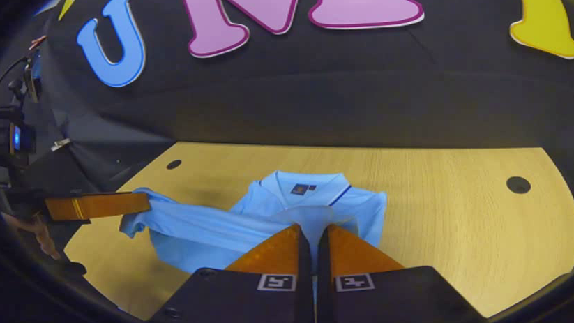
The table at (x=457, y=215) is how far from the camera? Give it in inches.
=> I'd say 9.8 inches.
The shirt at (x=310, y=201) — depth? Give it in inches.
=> Somewhere near 14.4 inches.
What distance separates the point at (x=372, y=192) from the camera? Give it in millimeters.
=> 349 millimeters from the camera.
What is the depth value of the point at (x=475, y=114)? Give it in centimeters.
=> Maybe 26.4 centimeters.
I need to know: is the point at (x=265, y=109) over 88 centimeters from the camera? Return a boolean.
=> false
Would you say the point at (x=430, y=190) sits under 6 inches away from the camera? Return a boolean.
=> false
